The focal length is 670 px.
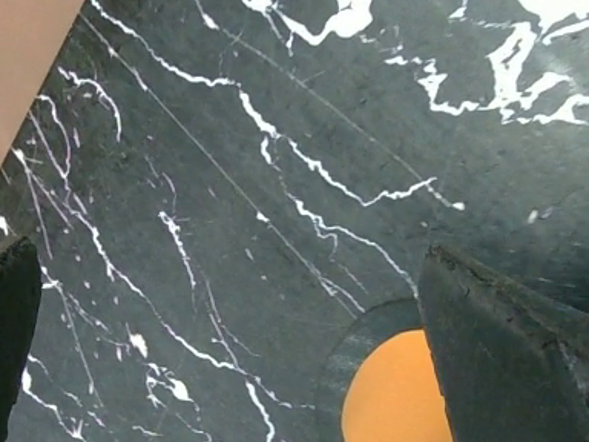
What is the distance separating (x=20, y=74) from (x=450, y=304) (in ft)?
0.577

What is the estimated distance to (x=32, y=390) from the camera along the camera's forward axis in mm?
263

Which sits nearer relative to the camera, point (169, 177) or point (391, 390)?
point (391, 390)

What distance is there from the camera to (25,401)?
0.267 metres

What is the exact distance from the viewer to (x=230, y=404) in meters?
0.215

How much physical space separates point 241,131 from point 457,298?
97 mm

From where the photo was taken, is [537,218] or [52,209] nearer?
[537,218]

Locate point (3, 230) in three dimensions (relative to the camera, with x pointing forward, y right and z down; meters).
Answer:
(0.262, -0.119, 0.004)

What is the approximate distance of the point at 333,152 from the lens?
0.188m

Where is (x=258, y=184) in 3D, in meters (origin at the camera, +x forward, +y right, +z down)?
(0.201, -0.011, -0.011)

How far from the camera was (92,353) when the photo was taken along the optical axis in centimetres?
24.4

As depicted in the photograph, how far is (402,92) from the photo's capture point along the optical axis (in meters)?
0.177

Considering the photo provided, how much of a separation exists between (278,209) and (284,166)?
0.013 m

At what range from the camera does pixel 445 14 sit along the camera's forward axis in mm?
169

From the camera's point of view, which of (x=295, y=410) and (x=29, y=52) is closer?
(x=295, y=410)

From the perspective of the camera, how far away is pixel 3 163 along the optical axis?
0.258 meters

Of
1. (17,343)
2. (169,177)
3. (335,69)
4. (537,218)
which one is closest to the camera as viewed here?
(17,343)

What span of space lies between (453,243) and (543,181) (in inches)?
1.06

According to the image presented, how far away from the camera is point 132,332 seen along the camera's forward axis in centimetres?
23.3

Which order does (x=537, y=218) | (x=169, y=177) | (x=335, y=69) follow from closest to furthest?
(x=537, y=218) < (x=335, y=69) < (x=169, y=177)

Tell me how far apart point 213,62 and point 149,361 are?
0.344 ft

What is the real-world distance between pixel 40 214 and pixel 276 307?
0.108m

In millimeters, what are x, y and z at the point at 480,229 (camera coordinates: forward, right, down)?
(171, 46, 2)
